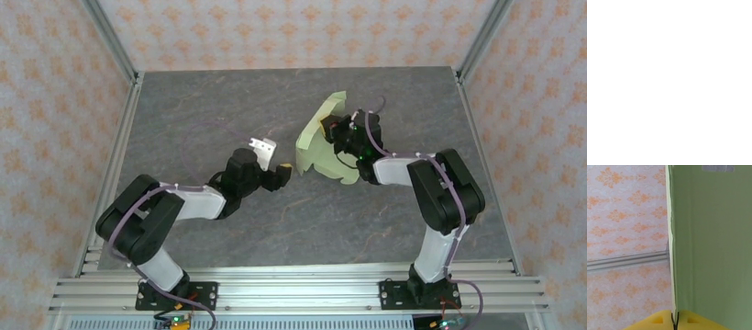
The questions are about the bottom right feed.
the raised box seen at (751, 252) distance from lens ... 11.6cm
nearest pick (the spot at (647, 224), the spot at (609, 255)) ... The spot at (647, 224)
farthest of the spot at (644, 192) and the spot at (667, 318) ... The spot at (644, 192)
